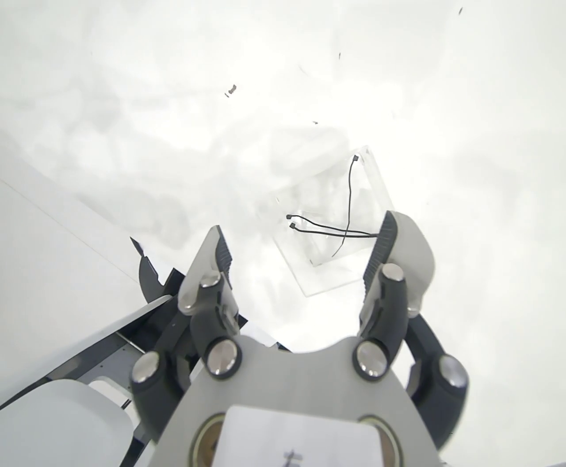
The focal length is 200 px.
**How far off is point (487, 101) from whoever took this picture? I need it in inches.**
5.4in

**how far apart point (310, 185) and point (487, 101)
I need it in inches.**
5.4in

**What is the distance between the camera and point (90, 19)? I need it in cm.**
16.9cm

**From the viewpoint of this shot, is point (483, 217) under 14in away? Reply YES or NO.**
YES

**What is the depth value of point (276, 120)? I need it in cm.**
16.7cm

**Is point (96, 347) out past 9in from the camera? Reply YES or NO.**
YES

